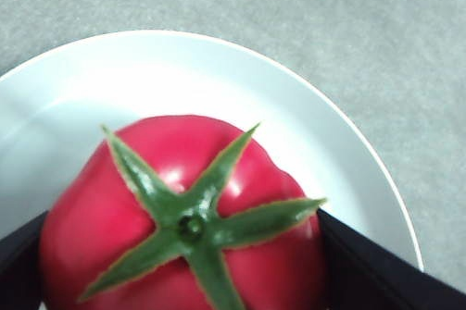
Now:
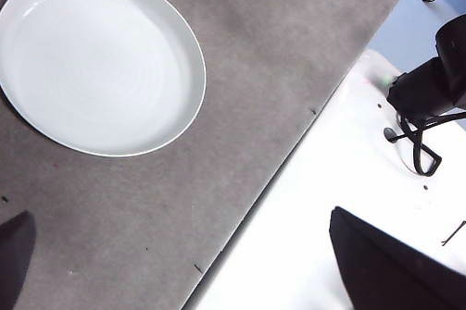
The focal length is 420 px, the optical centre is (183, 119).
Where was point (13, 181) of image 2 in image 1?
out of view
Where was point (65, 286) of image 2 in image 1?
out of view
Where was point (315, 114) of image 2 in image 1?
out of view
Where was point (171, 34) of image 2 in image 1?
[294, 128]
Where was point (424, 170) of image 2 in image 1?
out of view
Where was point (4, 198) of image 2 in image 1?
out of view
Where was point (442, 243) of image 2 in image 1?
out of view
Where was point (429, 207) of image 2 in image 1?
out of view
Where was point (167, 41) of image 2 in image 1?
[287, 145]
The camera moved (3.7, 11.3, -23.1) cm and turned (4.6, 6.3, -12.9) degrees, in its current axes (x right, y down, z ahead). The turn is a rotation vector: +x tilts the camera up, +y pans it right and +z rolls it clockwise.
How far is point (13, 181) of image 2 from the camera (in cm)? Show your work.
Match in image 1: out of view, so can't triangulate
Estimated depth ≈ 31.7 cm
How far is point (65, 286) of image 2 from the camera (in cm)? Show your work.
Match in image 1: out of view, so can't triangulate
Estimated depth ≈ 30.3 cm
